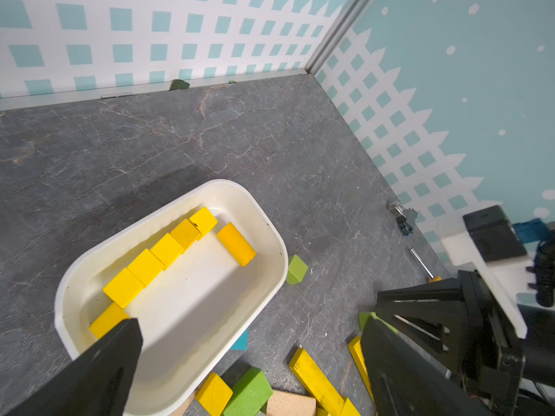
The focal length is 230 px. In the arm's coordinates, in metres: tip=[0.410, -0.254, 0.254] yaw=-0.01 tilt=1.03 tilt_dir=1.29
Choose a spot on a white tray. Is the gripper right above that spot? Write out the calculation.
White tray: pixel (198, 305)
Going straight down, the gripper lands at: (169, 336)
Error right in the picture ≈ 0.033 m
Error up in the picture ≈ 0.034 m
Picture right, in the arm's axes = (cos(yaw), sin(yaw)) = (cos(-0.01), sin(-0.01)) = (1.000, -0.010)
Picture up, in the arm's axes = (-sin(yaw), cos(yaw)) = (0.010, 1.000)
Move = error right * picture right + error up * picture up = 0.033 * (1.000, -0.010) + 0.034 * (0.010, 1.000) = (0.033, 0.034) m
New position = tip + move = (0.410, -0.254) + (0.033, 0.034) = (0.443, -0.220) m
Length of the move = sqrt(0.033^2 + 0.034^2) = 0.047 m
Lined up (within 0.02 m)? 0.047 >= 0.02, so no
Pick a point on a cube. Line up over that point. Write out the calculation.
Cube: pixel (125, 286)
Going straight down, the gripper lands at: (169, 336)
Error right in the picture ≈ -0.059 m
Error up in the picture ≈ 0.045 m
Picture right, in the arm's axes = (cos(yaw), sin(yaw)) = (cos(-0.01), sin(-0.01)) = (1.000, -0.010)
Picture up, in the arm's axes = (-sin(yaw), cos(yaw)) = (0.010, 1.000)
Move = error right * picture right + error up * picture up = -0.059 * (1.000, -0.010) + 0.045 * (0.010, 1.000) = (-0.059, 0.046) m
New position = tip + move = (0.410, -0.254) + (-0.059, 0.046) = (0.351, -0.208) m
Length of the move = sqrt((-0.059)^2 + 0.046^2) = 0.075 m
Lined up already (within 0.02 m)? 0.075 >= 0.02, so no
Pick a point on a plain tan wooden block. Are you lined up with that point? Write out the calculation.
Plain tan wooden block: pixel (293, 402)
Going straight down, the gripper lands at: (169, 336)
Error right in the picture ≈ 0.165 m
Error up in the picture ≈ -0.070 m
Picture right, in the arm's axes = (cos(yaw), sin(yaw)) = (cos(-0.01), sin(-0.01)) = (1.000, -0.010)
Picture up, in the arm's axes = (-sin(yaw), cos(yaw)) = (0.010, 1.000)
Move = error right * picture right + error up * picture up = 0.165 * (1.000, -0.010) + (-0.070) * (0.010, 1.000) = (0.164, -0.072) m
New position = tip + move = (0.410, -0.254) + (0.164, -0.072) = (0.574, -0.326) m
Length of the move = sqrt(0.164^2 + (-0.072)^2) = 0.179 m
Lined up (within 0.02 m)? 0.179 >= 0.02, so no
